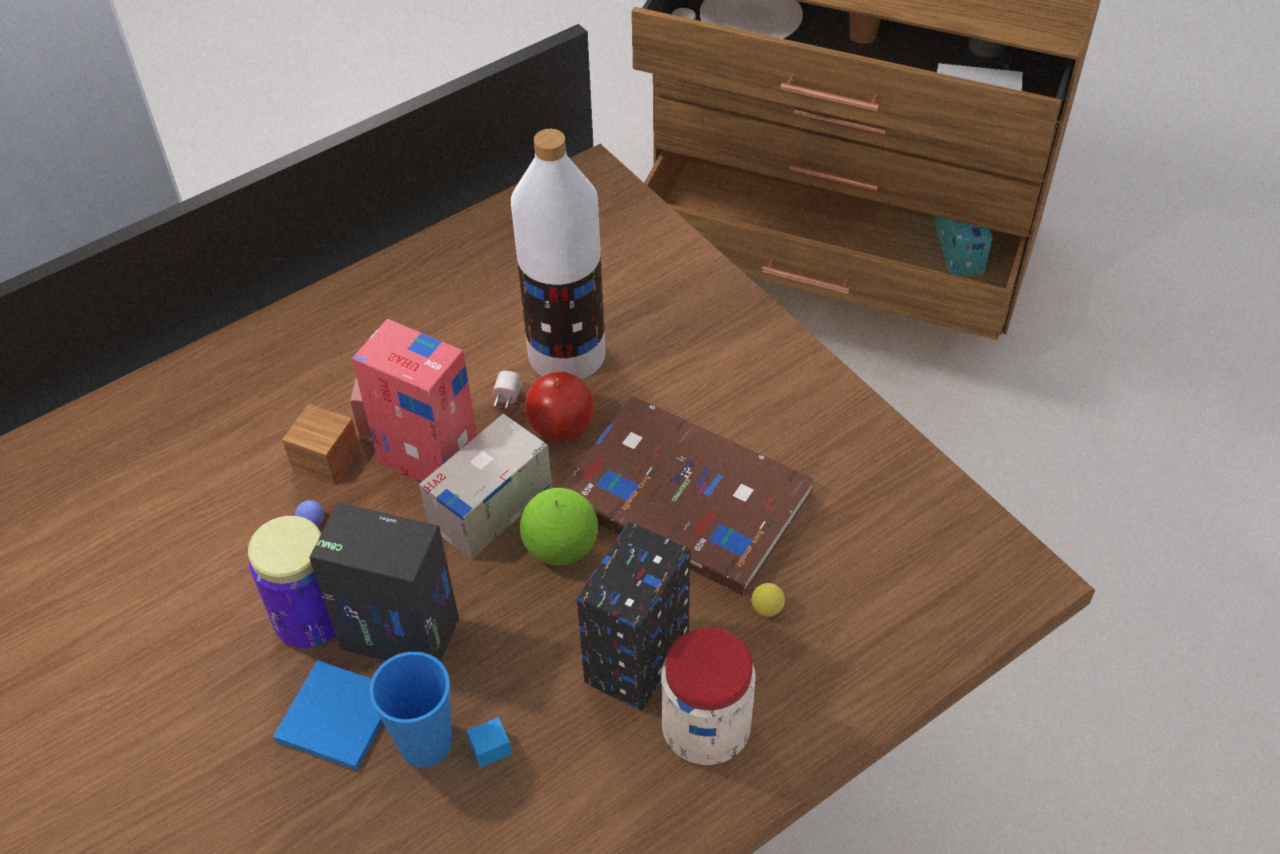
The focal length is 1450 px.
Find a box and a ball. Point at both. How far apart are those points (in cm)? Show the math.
Box: at (486, 485), depth ~ 144.3 cm
Ball: at (311, 512), depth ~ 148.4 cm
Difference in the image plane ~ 18.5 cm
Depth difference = 148.4 - 144.3 = 4.1 cm
Total distance = sqrt(difference in the image plane**2 + depth difference**2) = sqrt(18.5**2 + 4.1**2) = 18.9 cm
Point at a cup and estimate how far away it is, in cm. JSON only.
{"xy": [412, 698], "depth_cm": 133.2}
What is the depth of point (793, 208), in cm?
277.7
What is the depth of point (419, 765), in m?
1.332
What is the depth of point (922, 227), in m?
2.739
